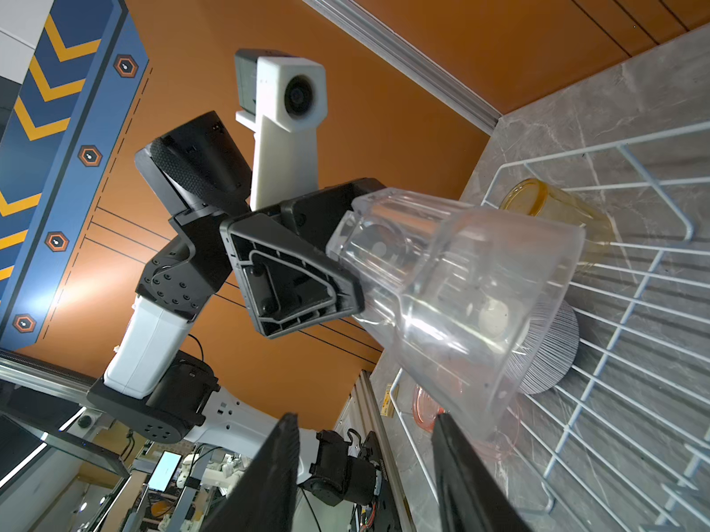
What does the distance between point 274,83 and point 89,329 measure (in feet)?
2.869

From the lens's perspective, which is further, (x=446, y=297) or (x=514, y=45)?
(x=514, y=45)

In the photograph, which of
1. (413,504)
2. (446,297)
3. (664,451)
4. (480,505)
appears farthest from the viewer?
(413,504)

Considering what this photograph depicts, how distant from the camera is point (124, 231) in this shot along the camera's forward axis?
719 mm

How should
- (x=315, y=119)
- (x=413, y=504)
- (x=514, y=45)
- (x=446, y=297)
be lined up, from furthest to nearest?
(x=514, y=45), (x=413, y=504), (x=315, y=119), (x=446, y=297)

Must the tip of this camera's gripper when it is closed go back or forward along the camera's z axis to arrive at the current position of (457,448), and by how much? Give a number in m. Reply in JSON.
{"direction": "back", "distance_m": 0.019}

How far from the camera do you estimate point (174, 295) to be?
280 millimetres

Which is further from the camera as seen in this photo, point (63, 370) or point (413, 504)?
point (63, 370)

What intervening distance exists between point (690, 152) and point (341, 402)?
2.787ft

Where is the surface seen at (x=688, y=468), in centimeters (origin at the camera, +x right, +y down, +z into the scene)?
(24.2, 13.7, 20.7)

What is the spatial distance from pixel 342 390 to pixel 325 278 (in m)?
0.801

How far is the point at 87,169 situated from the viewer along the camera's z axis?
2.241 feet

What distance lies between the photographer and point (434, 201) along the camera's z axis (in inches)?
4.87

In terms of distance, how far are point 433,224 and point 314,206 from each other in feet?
0.333

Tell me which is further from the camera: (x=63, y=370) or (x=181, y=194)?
(x=63, y=370)

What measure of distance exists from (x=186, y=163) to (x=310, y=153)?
0.304ft

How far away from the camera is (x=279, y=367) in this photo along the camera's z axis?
83.6cm

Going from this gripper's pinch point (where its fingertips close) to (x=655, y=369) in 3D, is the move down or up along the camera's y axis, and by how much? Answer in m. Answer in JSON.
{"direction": "down", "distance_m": 0.036}

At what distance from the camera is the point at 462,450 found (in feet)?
0.250

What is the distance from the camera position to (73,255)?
716mm

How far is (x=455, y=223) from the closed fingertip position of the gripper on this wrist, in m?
0.072

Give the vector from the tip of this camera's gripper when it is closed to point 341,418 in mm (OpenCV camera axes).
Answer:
(-41, 356, 766)

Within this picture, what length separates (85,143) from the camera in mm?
673

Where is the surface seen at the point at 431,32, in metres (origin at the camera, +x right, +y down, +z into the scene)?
(0.163, -0.466, 0.614)

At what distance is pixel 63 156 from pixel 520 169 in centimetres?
95.1

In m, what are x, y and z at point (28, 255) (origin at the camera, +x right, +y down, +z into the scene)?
(-0.726, -0.024, 0.704)

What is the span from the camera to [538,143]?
0.525 metres
